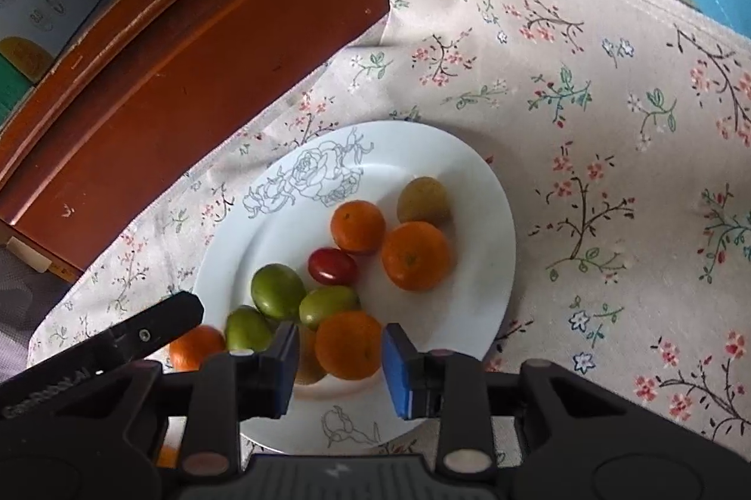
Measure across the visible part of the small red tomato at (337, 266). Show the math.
Actual span ≈ 2.7 cm
Opposite edges: (307, 265), (357, 267)
Span in the image = √((357 − 307)² + (267 − 265)²) = 50 px
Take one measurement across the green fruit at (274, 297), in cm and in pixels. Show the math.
Actual span ≈ 2.9 cm
Opposite edges: (268, 316), (285, 266)
Span in the image = √((285 − 268)² + (316 − 266)²) = 53 px
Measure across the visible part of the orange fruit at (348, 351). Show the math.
Actual span ≈ 3.1 cm
Opposite edges: (348, 311), (348, 379)
Span in the image = 379 − 311 = 68 px
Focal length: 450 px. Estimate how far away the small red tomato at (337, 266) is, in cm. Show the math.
Depth = focal length × actual span / span in the image = 450 × 2.7 / 50 = 24.3 cm
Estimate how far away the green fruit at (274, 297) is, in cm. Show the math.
Depth = focal length × actual span / span in the image = 450 × 2.9 / 53 = 24.6 cm
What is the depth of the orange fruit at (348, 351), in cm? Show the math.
Depth = focal length × actual span / span in the image = 450 × 3.1 / 68 = 20.5 cm
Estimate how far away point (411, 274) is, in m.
0.200
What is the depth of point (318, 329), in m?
0.202
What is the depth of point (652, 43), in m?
0.142
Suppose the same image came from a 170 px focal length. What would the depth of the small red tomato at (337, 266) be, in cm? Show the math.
Depth = focal length × actual span / span in the image = 170 × 2.7 / 50 = 9.2 cm
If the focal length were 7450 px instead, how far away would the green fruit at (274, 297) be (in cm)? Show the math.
Depth = focal length × actual span / span in the image = 7450 × 2.9 / 53 = 407.6 cm
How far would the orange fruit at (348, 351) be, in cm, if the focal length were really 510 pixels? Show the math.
Depth = focal length × actual span / span in the image = 510 × 3.1 / 68 = 23.2 cm
